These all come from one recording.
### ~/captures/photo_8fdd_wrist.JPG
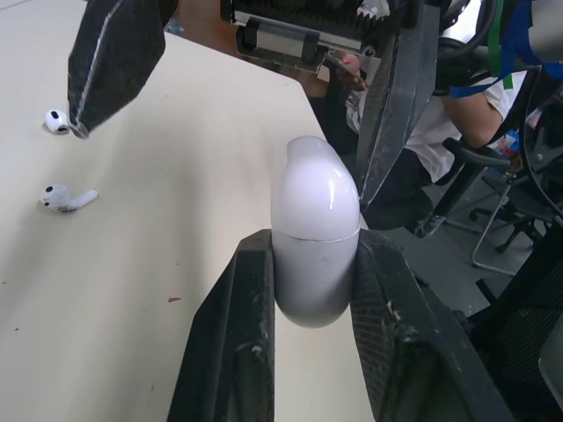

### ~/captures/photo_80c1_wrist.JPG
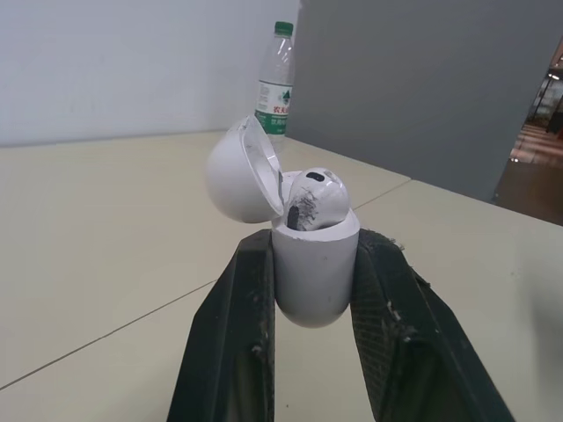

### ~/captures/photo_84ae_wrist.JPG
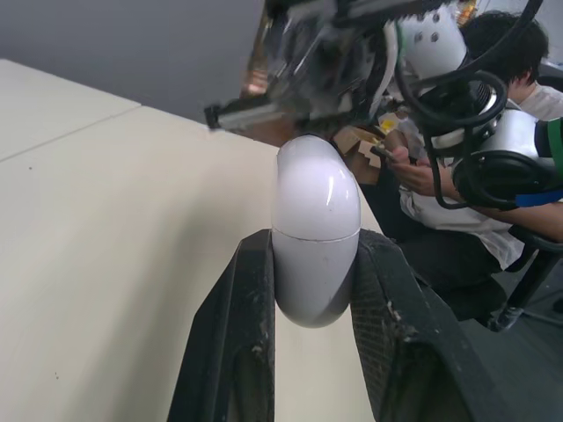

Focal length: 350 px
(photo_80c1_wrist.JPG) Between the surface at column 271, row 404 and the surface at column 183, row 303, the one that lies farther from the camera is the surface at column 183, row 303.
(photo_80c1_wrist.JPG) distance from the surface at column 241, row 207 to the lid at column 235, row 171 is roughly 0.8cm
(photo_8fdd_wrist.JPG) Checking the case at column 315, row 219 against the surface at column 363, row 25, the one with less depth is the case at column 315, row 219.
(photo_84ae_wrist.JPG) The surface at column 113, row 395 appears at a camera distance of 17.1cm.
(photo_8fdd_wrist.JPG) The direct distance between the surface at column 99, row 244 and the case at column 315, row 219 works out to 16.2cm.
